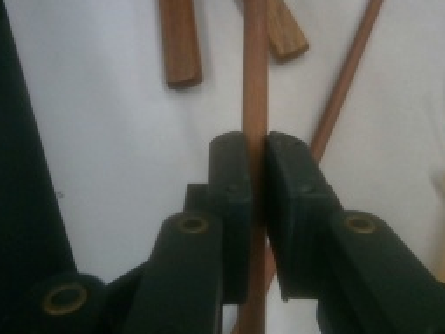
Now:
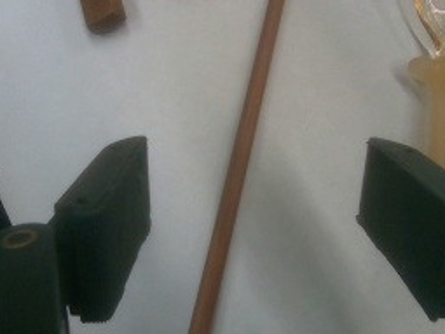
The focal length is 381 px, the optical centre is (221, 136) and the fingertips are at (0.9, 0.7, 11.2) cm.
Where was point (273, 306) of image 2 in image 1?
out of view
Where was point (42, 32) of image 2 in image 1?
[121, 75]
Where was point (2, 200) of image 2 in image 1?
[66, 227]
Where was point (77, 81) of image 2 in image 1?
[147, 128]
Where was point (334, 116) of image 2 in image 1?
[371, 204]
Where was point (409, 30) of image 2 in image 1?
out of view
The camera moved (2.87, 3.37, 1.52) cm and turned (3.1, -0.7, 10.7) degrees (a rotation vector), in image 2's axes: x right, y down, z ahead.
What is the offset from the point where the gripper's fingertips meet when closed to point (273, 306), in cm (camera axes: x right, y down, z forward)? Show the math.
Match in image 1: out of view, so can't triangulate
Depth ≈ 13.4 cm
Right of the camera = (x − centre x) × depth / focal length = (273 − 221) × 13.4 / 381 = 1.8 cm
Down from the camera = (y − centre y) × depth / focal length = (306 − 136) × 13.4 / 381 = 6.0 cm
From the fingertips = (right, down, depth) − fingertips = (1.8, 6.0, 13.4) − (0.9, 0.7, 11.2) = (0.9, 5.3, 2.2) cm
If I closed now, would that point be between the fingertips? no
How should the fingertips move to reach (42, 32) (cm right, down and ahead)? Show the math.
Match in image 1: (121, 75)
Lens distortion: small
Corrected for the turn = (121, 75) rotated by (-3.1, 0.7, -10.7) degrees = (119, 115)
Parallax in y = 115 − 32 = 83 px
Pixels from centre = 115 − 136 = -21 px
Depth = (focal length × move down − pixels from centre × move ahead) / parallax = (381 × 3.37 − (-21) × 1.52) / 83 = (1283.97 − (-31.92)) / 83 = 1315.89 / 83 = 15.9 cm
Right of the camera = (x − centre x) × depth / focal length = (42 − 221) × 15.9 / 381 = -7.5 cm
Down from the camera = (y − centre y) × depth / focal length = (32 − 136) × 15.9 / 381 = -4.3 cm
From the fingertips = (right, down, depth) − fingertips = (-7.5, -4.3, 15.9) − (0.9, 0.7, 11.2) = (-8.4, -5.0, 4.7) cm
If I closed now, would that point be between the fingertips? no
